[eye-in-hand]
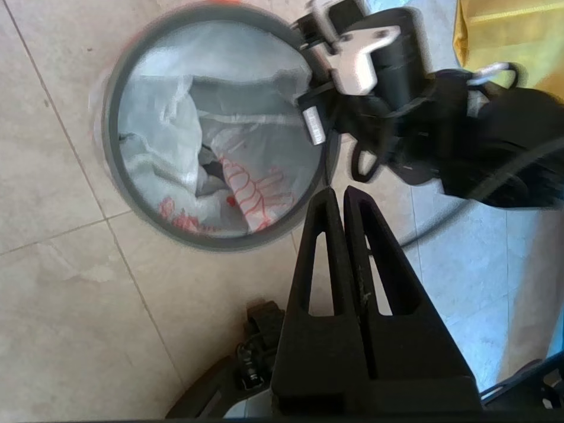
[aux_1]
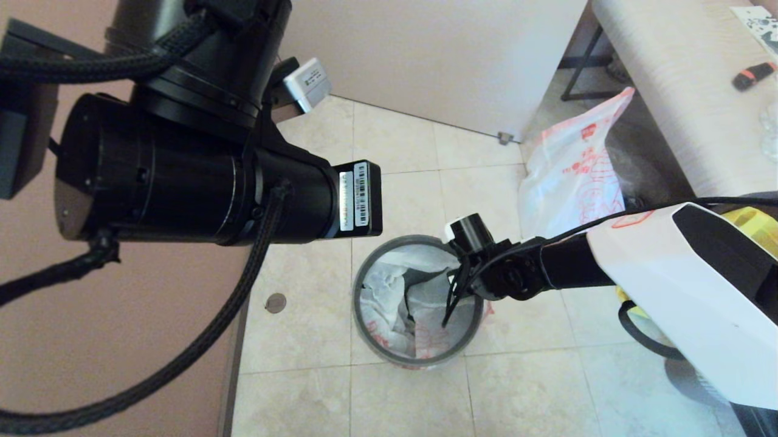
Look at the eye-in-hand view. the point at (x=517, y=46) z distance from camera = 66.3 cm
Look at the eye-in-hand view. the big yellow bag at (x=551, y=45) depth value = 63.4 cm
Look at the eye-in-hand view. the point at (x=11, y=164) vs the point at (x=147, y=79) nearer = the point at (x=147, y=79)
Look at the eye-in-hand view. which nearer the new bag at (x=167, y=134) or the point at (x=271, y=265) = the new bag at (x=167, y=134)
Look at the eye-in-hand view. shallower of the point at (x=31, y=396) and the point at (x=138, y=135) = the point at (x=138, y=135)
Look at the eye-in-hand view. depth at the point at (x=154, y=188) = 42.1 cm
